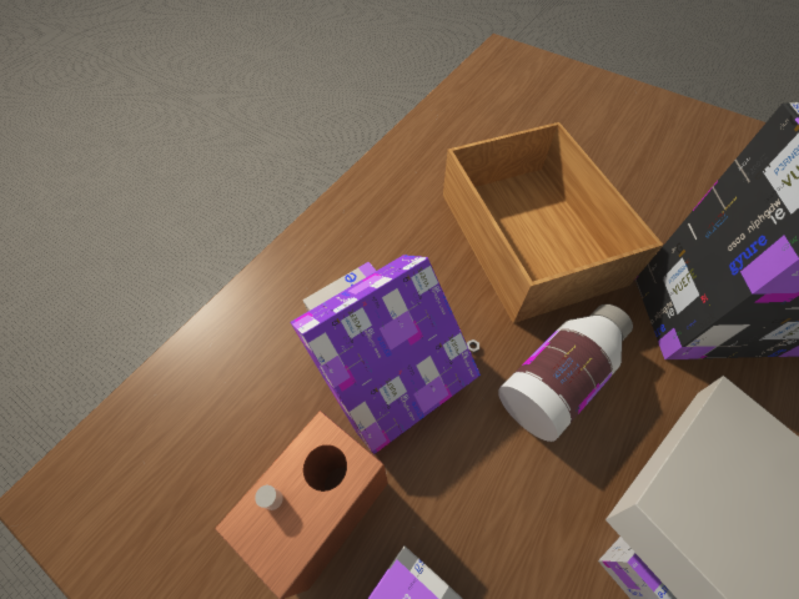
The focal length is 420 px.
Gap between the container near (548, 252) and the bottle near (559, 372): 0.020 m
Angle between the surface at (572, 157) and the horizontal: 90 degrees
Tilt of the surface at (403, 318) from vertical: 44 degrees
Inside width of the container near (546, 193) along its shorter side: 0.110 m
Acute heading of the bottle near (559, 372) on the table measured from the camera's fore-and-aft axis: 48 degrees
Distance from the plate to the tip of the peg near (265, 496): 0.014 m
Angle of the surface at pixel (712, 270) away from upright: 0 degrees
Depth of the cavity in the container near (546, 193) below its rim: 0.055 m
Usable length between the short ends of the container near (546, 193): 0.153 m
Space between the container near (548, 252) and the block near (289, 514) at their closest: 0.165 m
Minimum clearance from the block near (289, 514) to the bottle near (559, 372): 0.100 m
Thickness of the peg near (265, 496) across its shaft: 0.010 m
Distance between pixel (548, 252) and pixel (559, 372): 0.148 m
